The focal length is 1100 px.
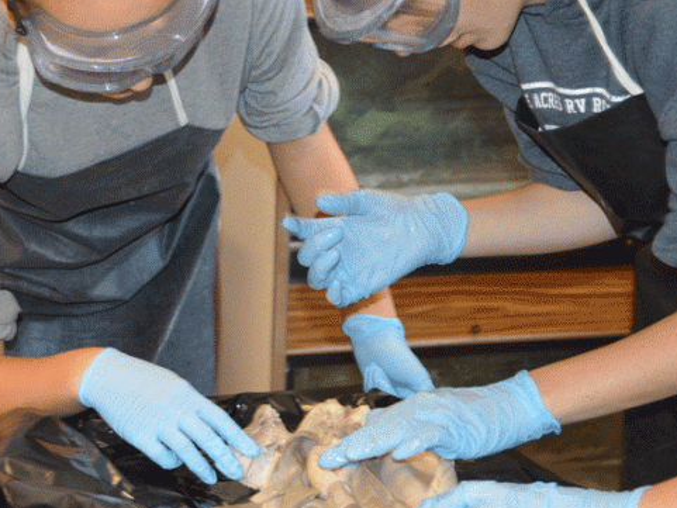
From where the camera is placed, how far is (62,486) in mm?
1102

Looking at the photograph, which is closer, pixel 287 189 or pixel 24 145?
pixel 24 145

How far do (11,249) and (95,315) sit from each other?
0.68ft

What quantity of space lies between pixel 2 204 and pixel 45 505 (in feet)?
2.28

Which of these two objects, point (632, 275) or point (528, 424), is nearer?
point (528, 424)

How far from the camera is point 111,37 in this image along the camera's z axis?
1251 mm

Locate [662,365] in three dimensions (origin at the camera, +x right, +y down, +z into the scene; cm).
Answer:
(40, 14, 139)

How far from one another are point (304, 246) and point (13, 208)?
0.45m

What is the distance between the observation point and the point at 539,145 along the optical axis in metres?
1.69

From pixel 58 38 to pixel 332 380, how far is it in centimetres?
157

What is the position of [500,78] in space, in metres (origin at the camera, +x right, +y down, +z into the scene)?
(0.23, -0.26, 1.61)

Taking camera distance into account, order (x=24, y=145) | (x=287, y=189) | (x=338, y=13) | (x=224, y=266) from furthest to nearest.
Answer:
1. (x=224, y=266)
2. (x=287, y=189)
3. (x=24, y=145)
4. (x=338, y=13)

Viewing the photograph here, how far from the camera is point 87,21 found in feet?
4.05

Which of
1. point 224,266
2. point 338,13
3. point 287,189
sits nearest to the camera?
point 338,13

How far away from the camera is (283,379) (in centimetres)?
262

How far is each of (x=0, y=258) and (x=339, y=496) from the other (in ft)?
2.36

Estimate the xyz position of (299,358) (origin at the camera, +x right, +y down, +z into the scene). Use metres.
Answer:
(-0.09, 0.25, 2.64)

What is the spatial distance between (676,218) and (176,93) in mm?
737

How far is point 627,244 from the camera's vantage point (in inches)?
113

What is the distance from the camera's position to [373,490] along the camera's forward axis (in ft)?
4.33

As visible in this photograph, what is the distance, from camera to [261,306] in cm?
263

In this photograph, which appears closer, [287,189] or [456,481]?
[456,481]

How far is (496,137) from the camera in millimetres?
2814
